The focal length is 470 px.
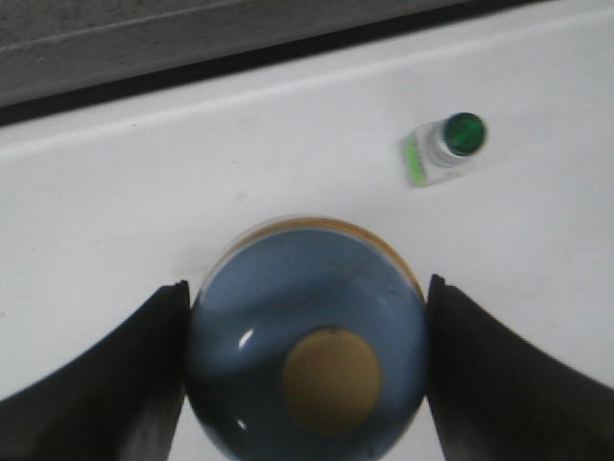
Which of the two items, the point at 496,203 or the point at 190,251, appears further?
the point at 496,203

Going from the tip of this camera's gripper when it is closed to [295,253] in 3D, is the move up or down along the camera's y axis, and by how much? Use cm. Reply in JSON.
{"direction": "up", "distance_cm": 2.4}

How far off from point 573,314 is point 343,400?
0.298 meters

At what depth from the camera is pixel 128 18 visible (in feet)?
0.731

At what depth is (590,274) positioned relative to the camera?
33.5 cm

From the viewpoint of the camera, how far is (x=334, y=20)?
26.8cm

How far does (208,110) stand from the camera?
31.6cm

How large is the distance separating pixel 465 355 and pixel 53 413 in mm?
70

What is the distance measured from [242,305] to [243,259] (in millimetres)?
11

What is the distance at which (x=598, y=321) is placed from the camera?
0.332m

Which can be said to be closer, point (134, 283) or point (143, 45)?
point (143, 45)

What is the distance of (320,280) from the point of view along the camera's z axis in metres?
0.097

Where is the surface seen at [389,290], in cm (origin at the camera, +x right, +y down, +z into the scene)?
(1.8, 1.7, 10.1)

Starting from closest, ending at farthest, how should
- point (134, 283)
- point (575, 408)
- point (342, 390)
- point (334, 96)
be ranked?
point (575, 408) → point (342, 390) → point (134, 283) → point (334, 96)

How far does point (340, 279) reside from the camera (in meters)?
0.098

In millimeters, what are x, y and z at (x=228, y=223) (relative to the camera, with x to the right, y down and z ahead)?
(-51, 8, 309)

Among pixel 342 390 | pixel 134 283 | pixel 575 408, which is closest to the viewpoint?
pixel 575 408

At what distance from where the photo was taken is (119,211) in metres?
0.301

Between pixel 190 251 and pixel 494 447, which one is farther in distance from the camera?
pixel 190 251

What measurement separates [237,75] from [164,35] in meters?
0.090

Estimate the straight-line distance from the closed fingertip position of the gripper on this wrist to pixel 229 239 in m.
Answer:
0.198

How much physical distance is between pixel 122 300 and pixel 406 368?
0.241 metres

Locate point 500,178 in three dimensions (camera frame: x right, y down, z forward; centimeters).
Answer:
(13.6, -2.3, 33.5)

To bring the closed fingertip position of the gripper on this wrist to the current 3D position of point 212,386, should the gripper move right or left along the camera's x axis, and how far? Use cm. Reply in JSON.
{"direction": "left", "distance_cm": 1.9}

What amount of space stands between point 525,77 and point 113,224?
303 millimetres

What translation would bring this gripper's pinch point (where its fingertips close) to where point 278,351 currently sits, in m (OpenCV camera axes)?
(-0.005, -0.006, -0.023)

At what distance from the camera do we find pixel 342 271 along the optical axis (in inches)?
3.94
